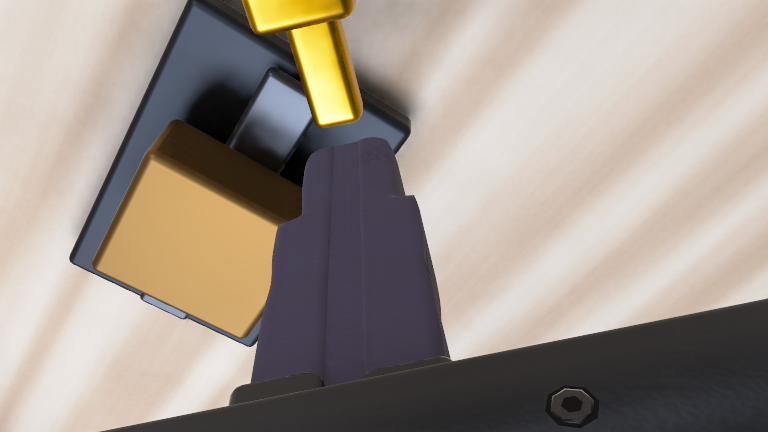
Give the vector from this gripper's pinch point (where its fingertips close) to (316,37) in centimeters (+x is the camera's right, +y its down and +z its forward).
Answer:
(-1.1, -3.6, 0.8)

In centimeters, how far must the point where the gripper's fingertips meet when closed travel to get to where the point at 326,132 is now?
6.0

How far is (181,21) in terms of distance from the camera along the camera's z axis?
191 mm

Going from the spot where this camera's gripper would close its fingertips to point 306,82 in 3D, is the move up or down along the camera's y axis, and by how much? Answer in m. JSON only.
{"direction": "up", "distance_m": 0.026}

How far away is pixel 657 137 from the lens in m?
0.217

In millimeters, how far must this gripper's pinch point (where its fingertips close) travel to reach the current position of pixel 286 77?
58

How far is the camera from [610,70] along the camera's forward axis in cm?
20.5

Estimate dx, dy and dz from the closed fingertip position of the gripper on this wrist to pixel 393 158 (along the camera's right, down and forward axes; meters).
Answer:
(0.009, -0.004, -0.013)

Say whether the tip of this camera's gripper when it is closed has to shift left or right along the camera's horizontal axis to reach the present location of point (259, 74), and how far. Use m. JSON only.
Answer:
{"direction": "left", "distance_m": 0.032}

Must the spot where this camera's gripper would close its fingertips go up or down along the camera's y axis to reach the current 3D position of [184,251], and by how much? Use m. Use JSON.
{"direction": "down", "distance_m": 0.020}

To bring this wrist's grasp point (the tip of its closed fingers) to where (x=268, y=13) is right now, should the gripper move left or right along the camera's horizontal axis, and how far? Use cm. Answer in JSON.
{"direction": "left", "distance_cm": 2.1}

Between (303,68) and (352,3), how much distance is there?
2.4 cm

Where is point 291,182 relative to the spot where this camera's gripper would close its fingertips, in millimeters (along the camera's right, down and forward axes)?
(-24, -2, 57)

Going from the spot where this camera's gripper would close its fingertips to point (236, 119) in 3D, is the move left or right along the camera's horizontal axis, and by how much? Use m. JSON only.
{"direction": "left", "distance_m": 0.042}

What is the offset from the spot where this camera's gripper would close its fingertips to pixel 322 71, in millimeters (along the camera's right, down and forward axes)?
(-10, -29, 13)

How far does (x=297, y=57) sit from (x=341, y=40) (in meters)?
0.012

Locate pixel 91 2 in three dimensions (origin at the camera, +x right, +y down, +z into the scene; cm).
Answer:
(-9.2, -6.7, 20.0)

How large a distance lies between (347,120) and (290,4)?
0.118 feet

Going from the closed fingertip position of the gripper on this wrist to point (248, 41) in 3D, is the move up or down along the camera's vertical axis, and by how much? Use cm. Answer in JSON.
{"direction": "up", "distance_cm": 4.4}

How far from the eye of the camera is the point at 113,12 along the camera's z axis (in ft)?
0.662
